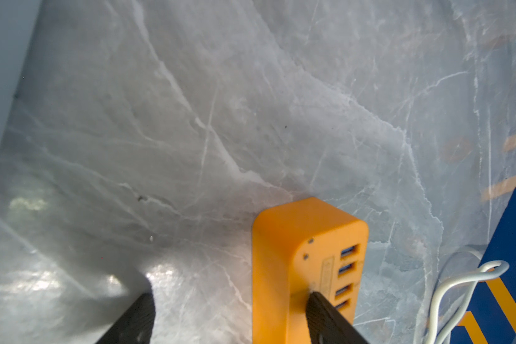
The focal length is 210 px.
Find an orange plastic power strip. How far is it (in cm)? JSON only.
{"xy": [310, 240], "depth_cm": 8.7}
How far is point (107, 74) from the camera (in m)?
0.069
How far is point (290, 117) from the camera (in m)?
0.104
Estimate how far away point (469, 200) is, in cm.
23.2
